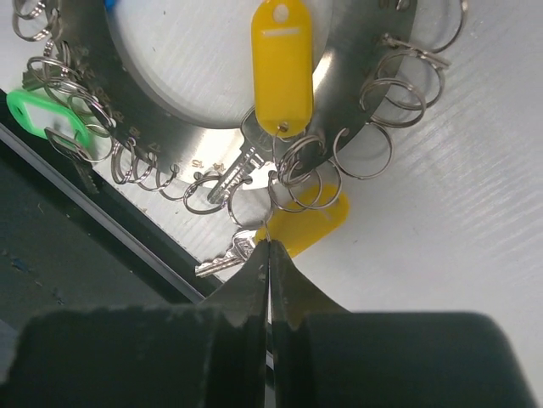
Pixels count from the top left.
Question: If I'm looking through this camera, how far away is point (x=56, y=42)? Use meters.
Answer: Its depth is about 0.136 m.

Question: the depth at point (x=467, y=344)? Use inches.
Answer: Roughly 1.2 in.

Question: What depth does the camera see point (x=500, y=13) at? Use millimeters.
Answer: About 102 mm.

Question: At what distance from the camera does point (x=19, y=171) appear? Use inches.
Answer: 7.1 in.

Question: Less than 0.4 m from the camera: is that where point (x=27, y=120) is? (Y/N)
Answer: Y

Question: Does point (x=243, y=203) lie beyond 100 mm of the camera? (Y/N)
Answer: Y

